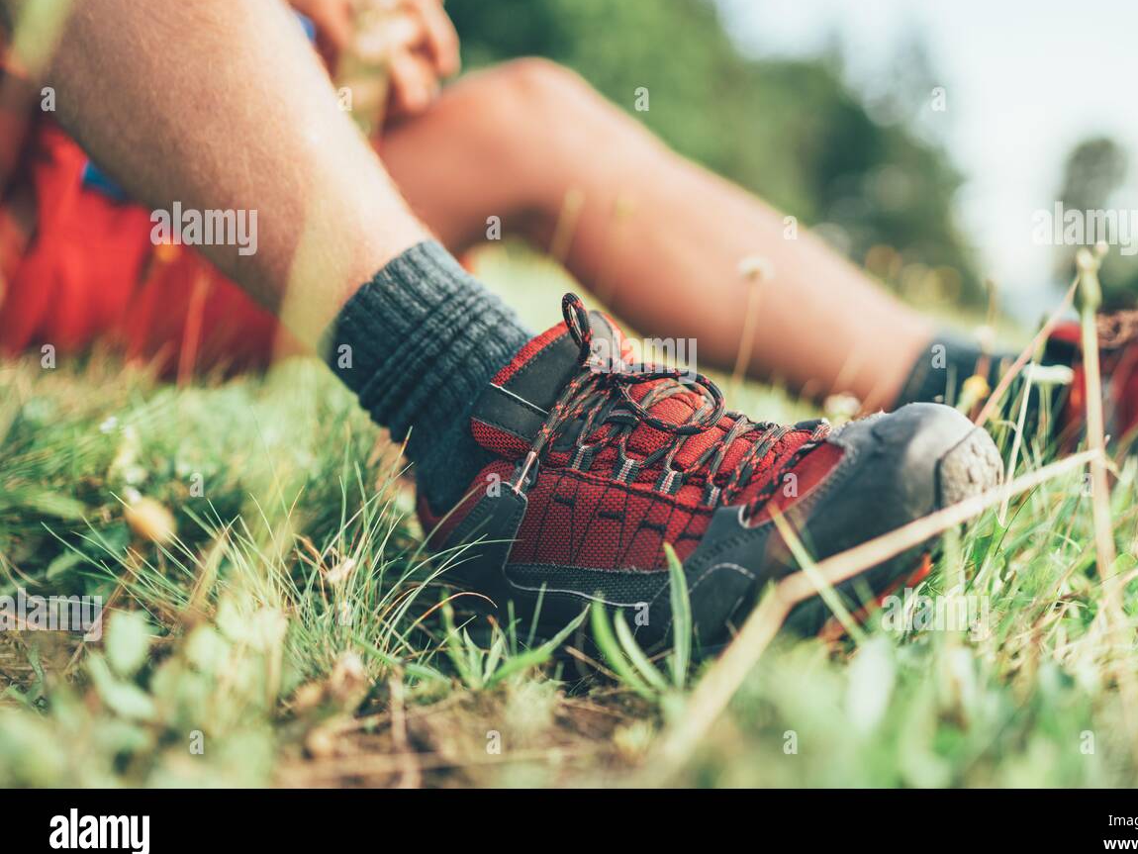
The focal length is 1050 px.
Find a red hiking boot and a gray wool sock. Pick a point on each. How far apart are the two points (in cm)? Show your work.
Red hiking boot: at (678, 484), depth ≈ 48.0 cm
Gray wool sock: at (425, 360), depth ≈ 50.9 cm
Offset in the image plane ≈ 13.4 cm
Depth offset = 50.9 − 48.0 = 2.9 cm
Distance = √(offset in the image plane² + depth offset²) = √(13.4² + 2.9²) = 13.7 cm
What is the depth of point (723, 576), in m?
0.442
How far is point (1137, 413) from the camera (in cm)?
68.4
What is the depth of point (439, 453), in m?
0.507
